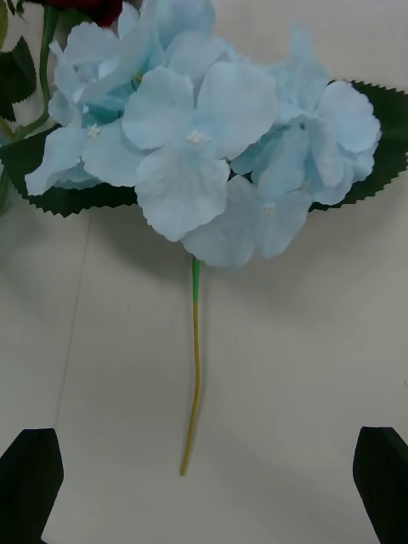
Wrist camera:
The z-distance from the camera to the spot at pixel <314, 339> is 0.205 m.
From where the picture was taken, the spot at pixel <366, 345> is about 0.197 m away.
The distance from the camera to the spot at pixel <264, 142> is 0.130 m.
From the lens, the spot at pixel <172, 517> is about 0.253 m away.
